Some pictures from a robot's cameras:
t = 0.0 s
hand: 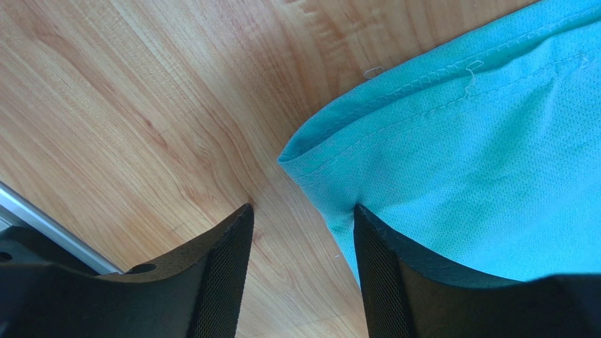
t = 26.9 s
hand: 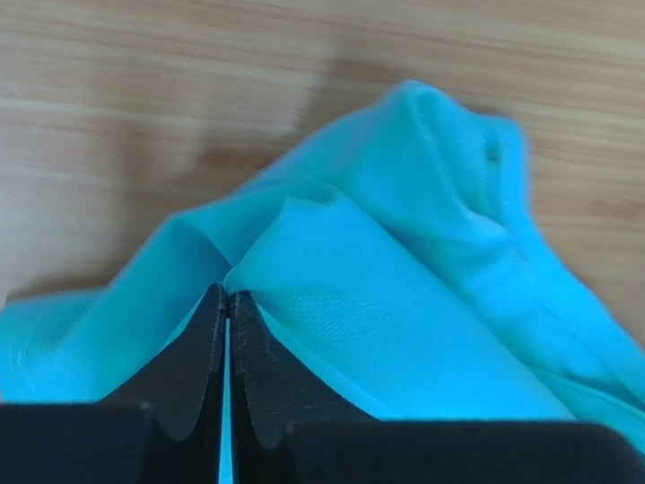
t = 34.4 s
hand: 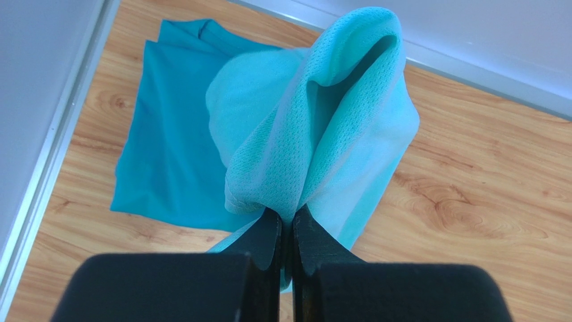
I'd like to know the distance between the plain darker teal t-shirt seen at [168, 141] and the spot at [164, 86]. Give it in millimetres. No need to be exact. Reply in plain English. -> The distance separating the plain darker teal t-shirt seen at [168, 141] and the spot at [164, 86] is roughly 59 mm.
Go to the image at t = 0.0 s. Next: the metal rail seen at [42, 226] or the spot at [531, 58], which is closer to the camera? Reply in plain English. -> Comparing the metal rail seen at [42, 226] and the spot at [531, 58], the smaller distance from the camera belongs to the spot at [531, 58].
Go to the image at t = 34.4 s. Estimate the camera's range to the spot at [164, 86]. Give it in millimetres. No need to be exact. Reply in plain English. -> The image puts the spot at [164, 86] at a depth of 307 mm.
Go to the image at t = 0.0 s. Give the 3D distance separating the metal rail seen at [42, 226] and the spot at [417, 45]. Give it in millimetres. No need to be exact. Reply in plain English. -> Straight-line distance, the metal rail seen at [42, 226] to the spot at [417, 45]: 200 mm.
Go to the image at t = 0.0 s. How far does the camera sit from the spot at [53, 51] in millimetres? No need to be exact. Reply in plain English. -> The camera sees the spot at [53, 51] at a depth of 111 mm.
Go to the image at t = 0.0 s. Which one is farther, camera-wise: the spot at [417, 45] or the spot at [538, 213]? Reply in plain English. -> Checking the spot at [417, 45] against the spot at [538, 213], the farther from the camera turns out to be the spot at [538, 213].
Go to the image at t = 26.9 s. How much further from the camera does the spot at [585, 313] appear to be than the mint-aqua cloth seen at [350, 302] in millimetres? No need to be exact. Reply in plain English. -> Depth-wise, the spot at [585, 313] exceeds the mint-aqua cloth seen at [350, 302] by 62 mm.
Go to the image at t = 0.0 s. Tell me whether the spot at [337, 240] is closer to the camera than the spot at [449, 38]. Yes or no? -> no
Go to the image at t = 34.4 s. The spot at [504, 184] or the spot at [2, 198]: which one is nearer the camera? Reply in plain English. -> Between the spot at [2, 198] and the spot at [504, 184], the nearer to the camera turns out to be the spot at [2, 198].
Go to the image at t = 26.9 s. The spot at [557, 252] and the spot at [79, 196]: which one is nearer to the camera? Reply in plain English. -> Between the spot at [557, 252] and the spot at [79, 196], the one that comes first in depth is the spot at [79, 196].
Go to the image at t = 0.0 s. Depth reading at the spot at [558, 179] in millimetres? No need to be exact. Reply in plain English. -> Relative to the camera, the spot at [558, 179] sits at a depth of 133 mm.
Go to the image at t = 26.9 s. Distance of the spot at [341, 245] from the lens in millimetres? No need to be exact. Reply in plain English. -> Along the camera's viewing axis, the spot at [341, 245] is 149 mm out.
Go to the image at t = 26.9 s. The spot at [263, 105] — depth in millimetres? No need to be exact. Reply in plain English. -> In camera coordinates, the spot at [263, 105] has a depth of 161 mm.
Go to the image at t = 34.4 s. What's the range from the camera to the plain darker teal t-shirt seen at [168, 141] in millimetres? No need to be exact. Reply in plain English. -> The plain darker teal t-shirt seen at [168, 141] is at a depth of 303 mm.
